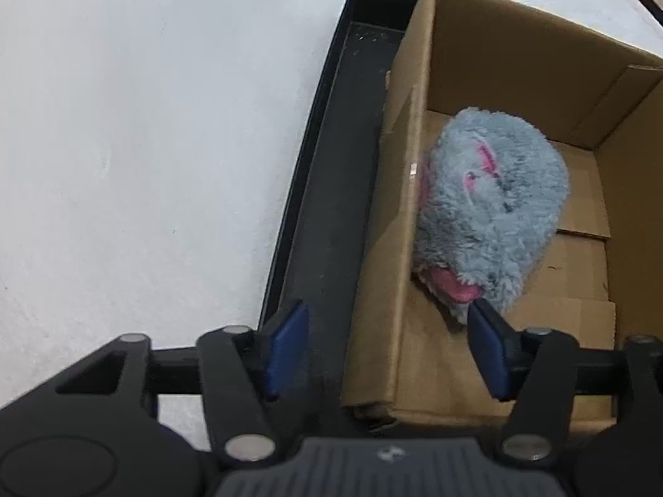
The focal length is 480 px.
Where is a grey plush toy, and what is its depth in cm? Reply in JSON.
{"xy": [495, 181], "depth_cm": 20.6}
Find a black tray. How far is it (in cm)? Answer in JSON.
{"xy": [318, 253], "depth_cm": 24.7}
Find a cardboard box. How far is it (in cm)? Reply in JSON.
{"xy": [633, 261], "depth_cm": 24.3}
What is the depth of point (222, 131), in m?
0.275
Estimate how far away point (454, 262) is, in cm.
19.5
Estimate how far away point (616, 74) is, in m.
0.246
